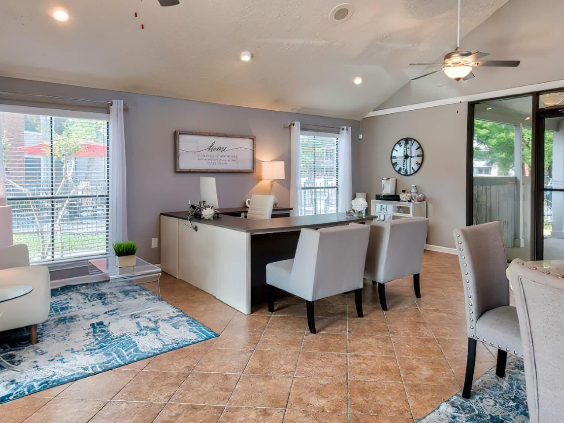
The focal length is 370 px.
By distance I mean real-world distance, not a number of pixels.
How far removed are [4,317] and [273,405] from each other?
6.47 feet

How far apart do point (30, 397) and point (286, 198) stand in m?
4.33

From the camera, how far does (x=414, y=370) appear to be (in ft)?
7.89

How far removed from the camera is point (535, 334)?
1303 mm

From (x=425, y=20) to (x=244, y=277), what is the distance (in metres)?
3.76

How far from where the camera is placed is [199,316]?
3350 mm

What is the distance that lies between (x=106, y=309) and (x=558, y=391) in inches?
136

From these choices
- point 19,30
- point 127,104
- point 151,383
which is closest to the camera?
point 151,383

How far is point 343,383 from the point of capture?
2.28 meters

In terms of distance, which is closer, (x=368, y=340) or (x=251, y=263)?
(x=368, y=340)

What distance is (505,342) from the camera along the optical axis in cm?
190

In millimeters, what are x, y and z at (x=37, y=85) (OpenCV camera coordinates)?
(-2653, -1392, 4057)

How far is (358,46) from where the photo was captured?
180 inches

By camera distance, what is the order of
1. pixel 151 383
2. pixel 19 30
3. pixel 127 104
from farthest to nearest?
pixel 127 104, pixel 19 30, pixel 151 383

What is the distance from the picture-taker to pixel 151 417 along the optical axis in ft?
6.64

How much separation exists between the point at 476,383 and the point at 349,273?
118cm

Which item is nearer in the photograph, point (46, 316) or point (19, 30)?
point (46, 316)

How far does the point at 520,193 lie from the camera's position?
4768 millimetres

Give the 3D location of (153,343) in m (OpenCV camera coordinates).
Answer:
(-0.94, 0.96, 2.86)

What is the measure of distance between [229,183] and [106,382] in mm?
3476

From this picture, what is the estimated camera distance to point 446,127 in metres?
5.49

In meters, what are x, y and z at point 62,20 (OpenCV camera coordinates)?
(-2.01, -1.77, 3.36)

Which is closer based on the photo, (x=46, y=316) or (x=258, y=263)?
(x=46, y=316)
